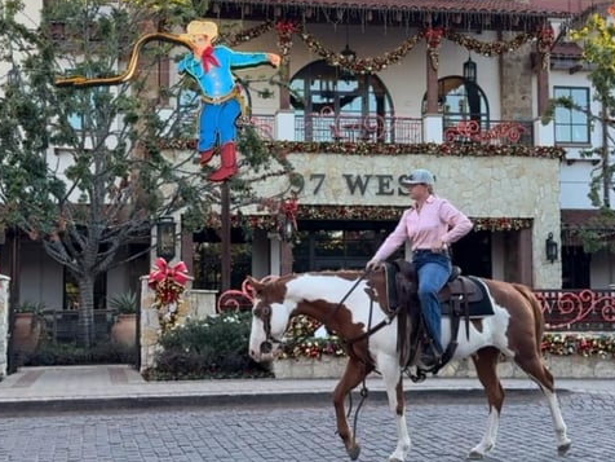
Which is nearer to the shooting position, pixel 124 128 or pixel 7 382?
pixel 7 382

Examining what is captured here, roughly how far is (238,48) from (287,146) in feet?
11.8

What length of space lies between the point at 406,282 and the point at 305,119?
1782 cm

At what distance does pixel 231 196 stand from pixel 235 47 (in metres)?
5.32

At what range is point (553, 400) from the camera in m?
8.47

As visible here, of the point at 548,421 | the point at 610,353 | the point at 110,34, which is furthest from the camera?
the point at 110,34

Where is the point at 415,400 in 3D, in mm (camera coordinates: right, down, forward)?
(1447, 2268, 13199)

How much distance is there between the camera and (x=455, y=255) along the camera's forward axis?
1128 inches

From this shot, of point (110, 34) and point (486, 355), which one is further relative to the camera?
point (110, 34)

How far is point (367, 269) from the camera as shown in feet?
26.5

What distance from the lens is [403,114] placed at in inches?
1068

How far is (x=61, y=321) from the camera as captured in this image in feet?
66.6

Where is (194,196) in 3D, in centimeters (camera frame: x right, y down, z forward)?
(-234, -72, 2047)

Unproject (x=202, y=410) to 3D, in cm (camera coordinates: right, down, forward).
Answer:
(-136, 232, 1280)

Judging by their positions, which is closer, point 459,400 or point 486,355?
point 486,355

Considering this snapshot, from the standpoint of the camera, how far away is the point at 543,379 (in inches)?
333

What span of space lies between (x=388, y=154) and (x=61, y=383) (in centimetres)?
1176

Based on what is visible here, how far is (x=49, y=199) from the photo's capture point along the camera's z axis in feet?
65.6

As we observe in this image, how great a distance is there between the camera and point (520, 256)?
83.2 feet

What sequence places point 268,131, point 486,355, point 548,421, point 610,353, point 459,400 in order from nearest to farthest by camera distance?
point 486,355 → point 548,421 → point 459,400 → point 610,353 → point 268,131

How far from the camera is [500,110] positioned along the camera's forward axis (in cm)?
2755

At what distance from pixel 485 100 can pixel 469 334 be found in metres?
20.4

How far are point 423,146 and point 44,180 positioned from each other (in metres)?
9.60
